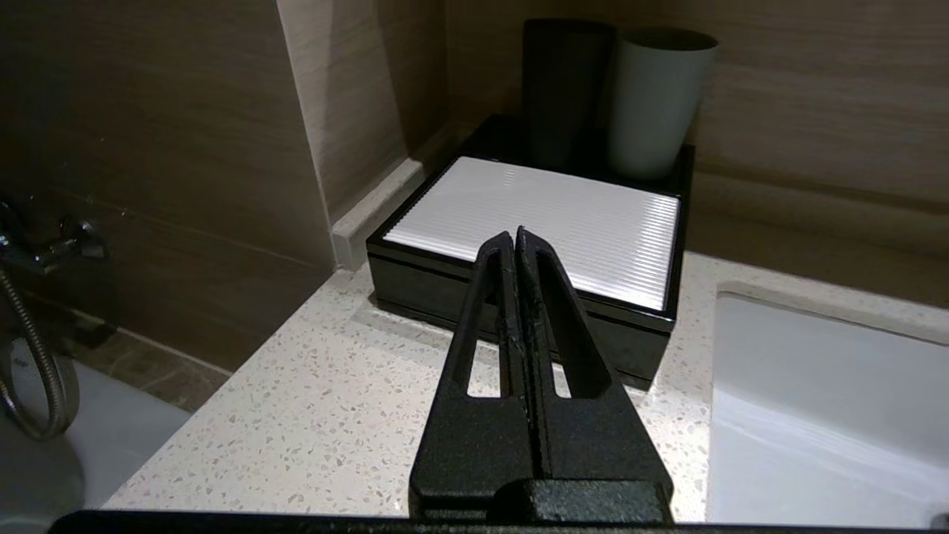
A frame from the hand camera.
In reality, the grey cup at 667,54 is 6.9 centimeters wide.
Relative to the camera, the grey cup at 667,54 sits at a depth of 36.0 centimeters.
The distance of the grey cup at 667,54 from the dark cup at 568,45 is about 7.7 centimeters.
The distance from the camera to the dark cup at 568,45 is 38.5 centimeters.
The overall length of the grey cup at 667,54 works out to 13.1 centimeters.
